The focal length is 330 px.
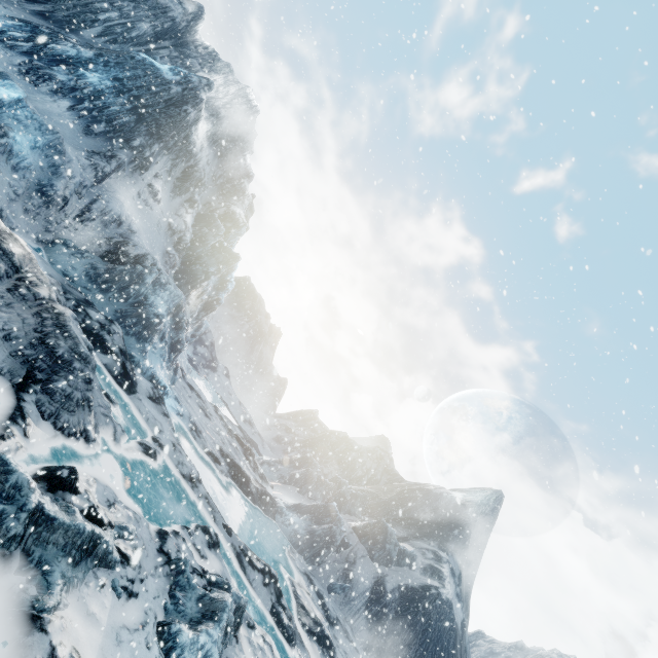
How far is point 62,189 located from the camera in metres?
20.4

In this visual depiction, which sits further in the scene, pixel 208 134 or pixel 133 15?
pixel 208 134

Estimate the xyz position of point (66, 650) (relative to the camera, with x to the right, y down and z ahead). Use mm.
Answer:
(-4731, 5787, 5926)

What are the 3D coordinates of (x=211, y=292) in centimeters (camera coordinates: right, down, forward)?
(-1638, -508, 4578)

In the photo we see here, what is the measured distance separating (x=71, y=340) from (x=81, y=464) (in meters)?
4.23

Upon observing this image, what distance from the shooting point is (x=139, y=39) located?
35094mm

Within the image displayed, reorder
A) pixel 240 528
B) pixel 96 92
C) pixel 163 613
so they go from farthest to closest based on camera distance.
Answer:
pixel 96 92, pixel 240 528, pixel 163 613

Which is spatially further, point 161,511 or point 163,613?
point 161,511

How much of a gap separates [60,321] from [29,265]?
2696mm

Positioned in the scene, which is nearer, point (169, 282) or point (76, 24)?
point (169, 282)

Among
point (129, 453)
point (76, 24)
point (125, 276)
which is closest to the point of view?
point (129, 453)

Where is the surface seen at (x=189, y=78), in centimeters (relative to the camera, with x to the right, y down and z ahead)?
(-1358, -2440, 3206)

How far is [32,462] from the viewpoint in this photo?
859 cm

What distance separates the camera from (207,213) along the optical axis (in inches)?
1721

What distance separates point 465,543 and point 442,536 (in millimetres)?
4809

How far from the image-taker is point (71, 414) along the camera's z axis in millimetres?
10648

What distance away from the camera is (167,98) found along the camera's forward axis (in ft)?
101

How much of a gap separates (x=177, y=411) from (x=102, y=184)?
61.0ft

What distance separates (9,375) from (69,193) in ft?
57.6

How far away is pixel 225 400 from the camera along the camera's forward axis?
7131cm

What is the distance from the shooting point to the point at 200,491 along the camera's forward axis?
18094 mm

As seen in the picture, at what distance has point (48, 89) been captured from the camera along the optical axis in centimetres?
2438

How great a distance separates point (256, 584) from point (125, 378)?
12.7m
